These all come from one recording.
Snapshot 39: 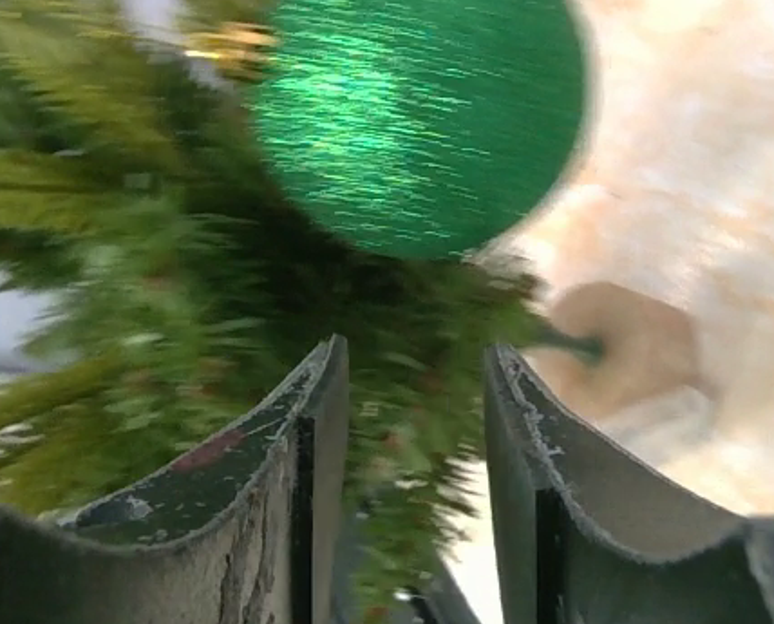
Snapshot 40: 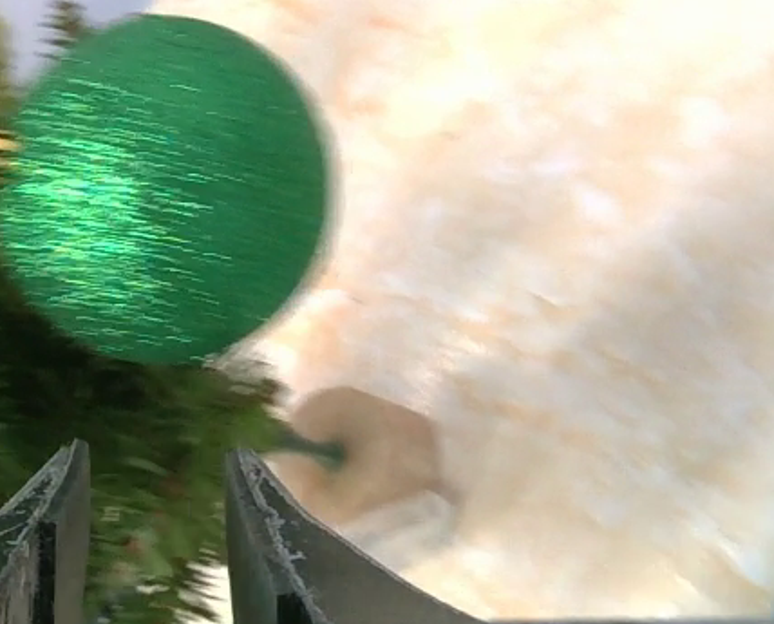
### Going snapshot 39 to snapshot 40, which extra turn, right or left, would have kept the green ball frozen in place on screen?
Left

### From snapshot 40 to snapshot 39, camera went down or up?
Down

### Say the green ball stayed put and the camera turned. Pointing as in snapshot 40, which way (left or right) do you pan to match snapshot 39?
Left

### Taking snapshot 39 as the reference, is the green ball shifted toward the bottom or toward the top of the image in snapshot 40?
Toward the bottom

